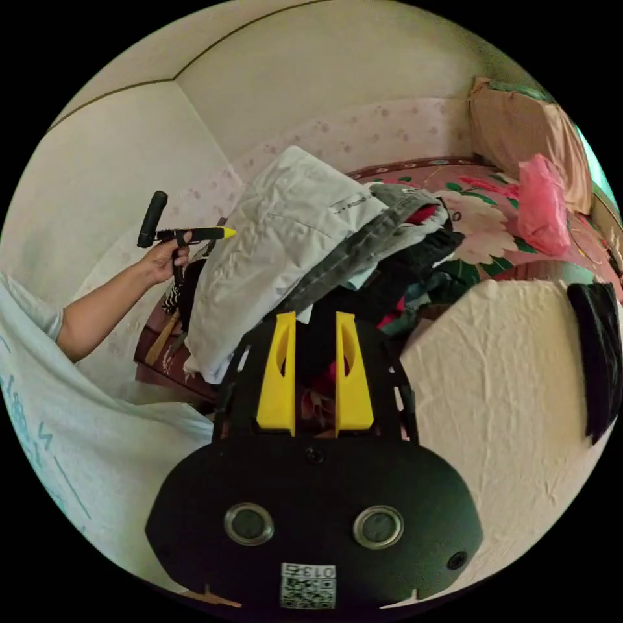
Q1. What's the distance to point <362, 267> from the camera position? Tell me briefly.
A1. The range from the camera to point <362, 267> is 26.0 cm.

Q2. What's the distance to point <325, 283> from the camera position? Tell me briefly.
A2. The range from the camera to point <325, 283> is 27.0 cm.

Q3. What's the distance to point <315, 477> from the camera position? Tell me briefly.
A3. The range from the camera to point <315, 477> is 3.9 cm.

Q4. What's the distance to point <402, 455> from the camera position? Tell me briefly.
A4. The range from the camera to point <402, 455> is 4.2 cm.

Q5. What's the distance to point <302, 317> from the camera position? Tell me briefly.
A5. The range from the camera to point <302, 317> is 28.4 cm.

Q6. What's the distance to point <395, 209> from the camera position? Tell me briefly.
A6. The range from the camera to point <395, 209> is 24.9 cm.

